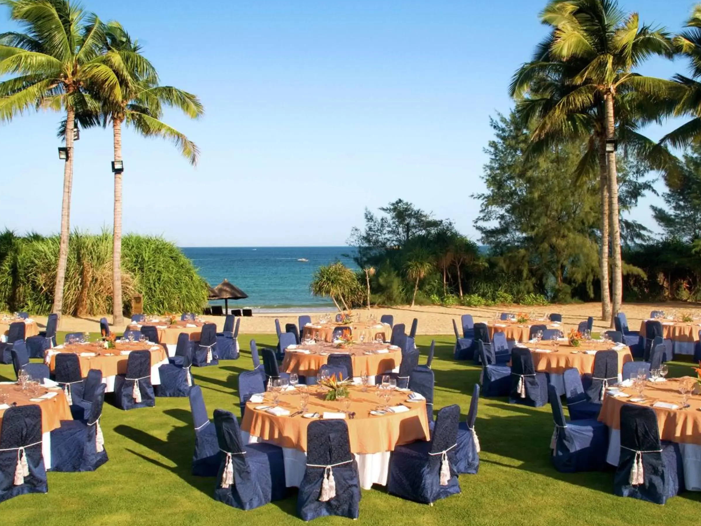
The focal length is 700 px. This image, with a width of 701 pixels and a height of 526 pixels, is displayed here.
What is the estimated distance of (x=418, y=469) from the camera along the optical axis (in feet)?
23.5

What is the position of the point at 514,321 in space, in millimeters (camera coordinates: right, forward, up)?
(3961, 16923, -1416)

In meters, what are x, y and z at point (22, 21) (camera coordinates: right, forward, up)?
(-9.40, 20.38, 6.94)

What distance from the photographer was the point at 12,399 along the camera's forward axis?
841cm

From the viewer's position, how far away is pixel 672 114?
20.5 metres

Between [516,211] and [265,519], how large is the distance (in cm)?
2736

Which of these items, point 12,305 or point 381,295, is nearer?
point 12,305

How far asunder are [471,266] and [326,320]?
18318mm

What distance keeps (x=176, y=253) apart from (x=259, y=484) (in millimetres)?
22548

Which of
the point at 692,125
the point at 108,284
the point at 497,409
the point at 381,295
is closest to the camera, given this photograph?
the point at 497,409

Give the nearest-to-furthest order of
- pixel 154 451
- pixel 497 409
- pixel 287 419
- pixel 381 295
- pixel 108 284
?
pixel 287 419 → pixel 154 451 → pixel 497 409 → pixel 108 284 → pixel 381 295

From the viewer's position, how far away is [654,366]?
1154 cm

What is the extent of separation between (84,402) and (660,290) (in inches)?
1162

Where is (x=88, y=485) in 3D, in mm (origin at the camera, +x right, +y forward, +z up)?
(-2856, 7799, -2430)

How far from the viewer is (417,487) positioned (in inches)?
281

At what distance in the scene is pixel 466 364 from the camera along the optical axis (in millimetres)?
16164

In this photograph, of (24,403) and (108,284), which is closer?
(24,403)

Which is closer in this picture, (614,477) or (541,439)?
(614,477)

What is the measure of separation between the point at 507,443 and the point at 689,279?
89.0ft

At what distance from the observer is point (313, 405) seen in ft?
26.3

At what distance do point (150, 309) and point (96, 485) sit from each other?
65.6ft

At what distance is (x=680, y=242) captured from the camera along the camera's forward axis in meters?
33.1

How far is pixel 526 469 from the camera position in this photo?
8234 mm
